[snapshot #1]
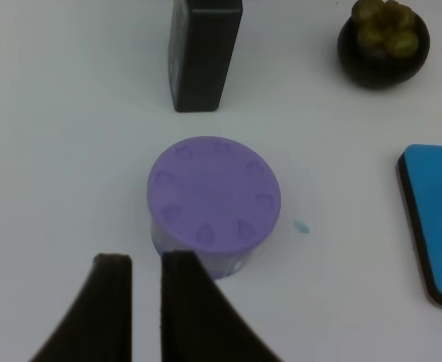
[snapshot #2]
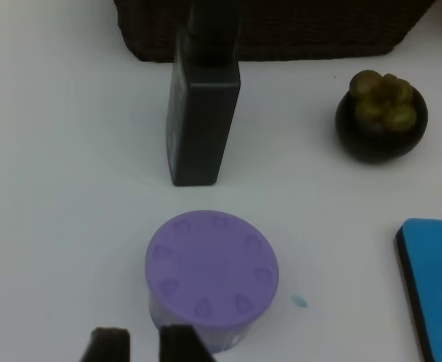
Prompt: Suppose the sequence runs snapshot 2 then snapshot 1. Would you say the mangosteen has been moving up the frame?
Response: yes

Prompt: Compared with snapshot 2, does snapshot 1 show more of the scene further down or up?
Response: down

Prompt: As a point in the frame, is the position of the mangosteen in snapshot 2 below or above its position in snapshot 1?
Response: below

